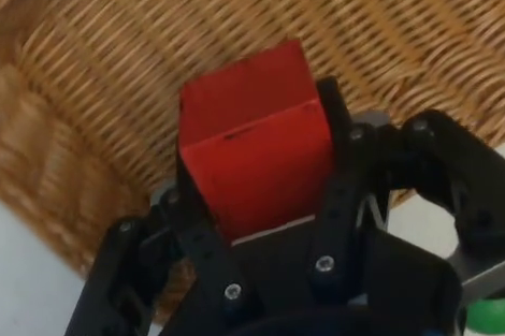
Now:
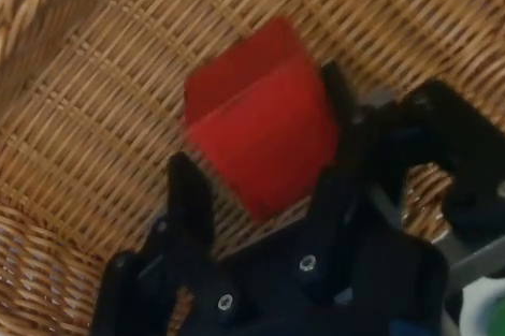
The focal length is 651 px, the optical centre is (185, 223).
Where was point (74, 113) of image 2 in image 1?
[130, 9]
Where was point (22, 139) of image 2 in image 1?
[67, 29]
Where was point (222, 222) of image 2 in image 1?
hidden
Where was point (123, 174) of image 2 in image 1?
[160, 83]
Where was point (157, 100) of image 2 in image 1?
[212, 12]
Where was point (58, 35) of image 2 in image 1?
out of view
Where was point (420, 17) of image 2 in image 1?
out of view
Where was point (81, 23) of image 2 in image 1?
out of view
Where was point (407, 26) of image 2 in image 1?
out of view
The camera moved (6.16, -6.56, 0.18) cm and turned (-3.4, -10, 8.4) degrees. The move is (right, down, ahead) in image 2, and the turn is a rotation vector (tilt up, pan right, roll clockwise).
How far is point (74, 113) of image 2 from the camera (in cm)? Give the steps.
Same point in image 1: (130, 9)
Lens distortion: small
Corrected for the turn = (130, 9) rotated by (3.4, 10, -8.4) degrees = (209, -32)
Shift in y = -32 - 113 = -145 px
Pixels from centre = -32 - 223 = -255 px
Depth = (focal length * move down - pixels from centre * move ahead) / shift = (651 * (-6.56) - (-255) * 0.18) / (-145) = (-4270.56 - (-45.9)) / (-145) = -4224.66 / (-145) = 29.1 cm
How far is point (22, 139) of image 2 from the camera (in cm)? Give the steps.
Same point in image 1: (67, 29)
Lens distortion: small
Corrected for the turn = (67, 29) rotated by (3.4, 10, -8.4) degrees = (151, 2)
Shift in y = 2 - 139 = -137 px
Pixels from centre = 2 - 223 = -221 px
Depth = (focal length * move down - pixels from centre * move ahead) / shift = (651 * (-6.56) - (-221) * 0.18) / (-137) = (-4270.56 - (-39.78)) / (-137) = -4230.78 / (-137) = 30.9 cm
